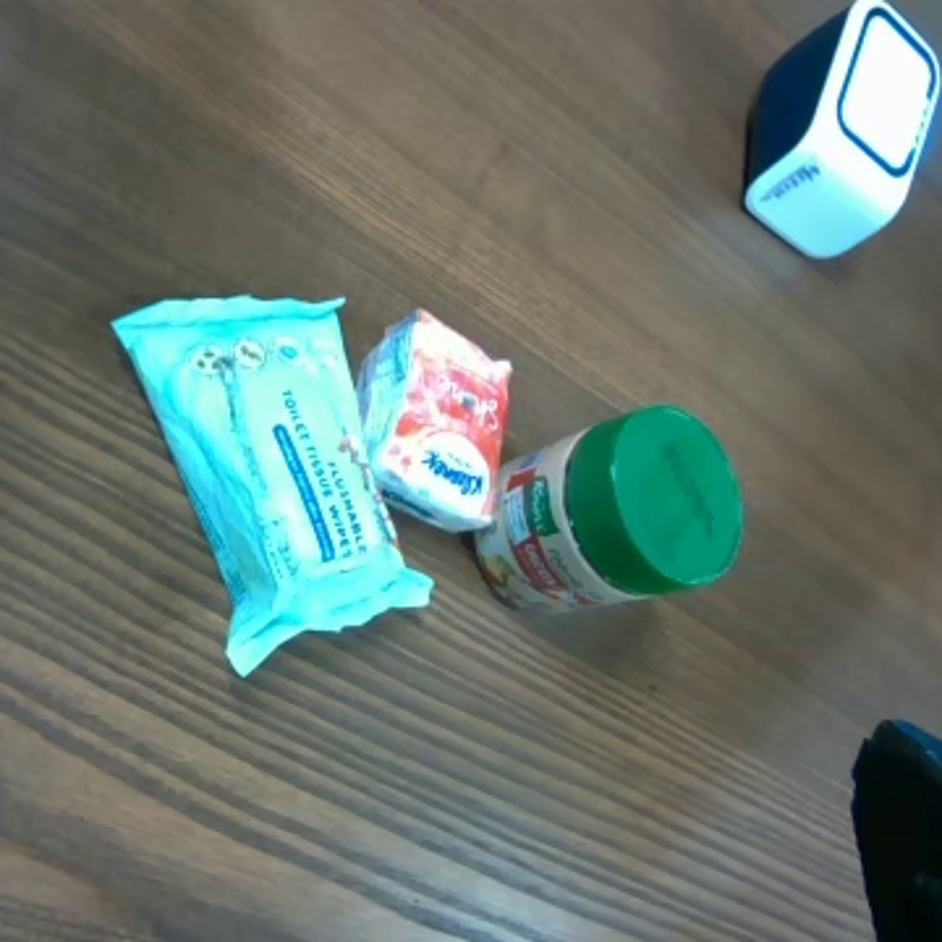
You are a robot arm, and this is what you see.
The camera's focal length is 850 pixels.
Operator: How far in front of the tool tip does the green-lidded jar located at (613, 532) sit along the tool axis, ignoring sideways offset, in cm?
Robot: 17.7 cm
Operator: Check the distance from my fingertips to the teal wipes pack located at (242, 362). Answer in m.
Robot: 0.210 m
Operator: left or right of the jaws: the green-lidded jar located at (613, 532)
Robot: right
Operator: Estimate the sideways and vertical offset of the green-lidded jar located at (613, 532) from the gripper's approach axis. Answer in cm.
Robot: 6.5 cm right; 7.1 cm down
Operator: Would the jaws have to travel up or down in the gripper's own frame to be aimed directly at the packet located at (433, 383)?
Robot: down
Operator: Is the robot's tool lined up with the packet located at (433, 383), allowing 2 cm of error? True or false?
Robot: false
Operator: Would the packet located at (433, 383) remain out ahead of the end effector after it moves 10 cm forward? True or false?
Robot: true
